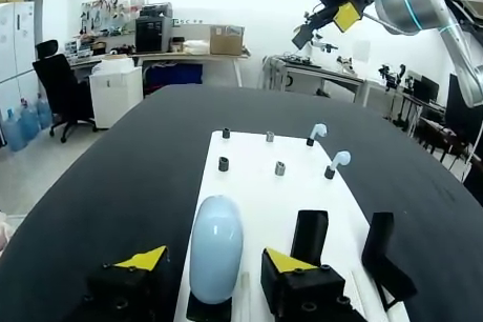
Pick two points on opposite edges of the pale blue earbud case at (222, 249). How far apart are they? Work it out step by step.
Actual size: about 2.2 cm
Endpoints: (190, 249), (243, 249)
Size in the image = 243 - 190 = 53 px
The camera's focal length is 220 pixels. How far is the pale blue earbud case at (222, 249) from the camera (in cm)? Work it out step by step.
Distance = focal length * actual size / size in the image = 220 * 2.2 / 53 = 9.1 cm
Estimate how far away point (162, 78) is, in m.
2.63
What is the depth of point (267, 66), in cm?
262.1
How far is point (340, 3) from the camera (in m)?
0.23
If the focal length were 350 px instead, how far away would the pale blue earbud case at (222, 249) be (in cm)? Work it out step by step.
Distance = focal length * actual size / size in the image = 350 * 2.2 / 53 = 14.5 cm
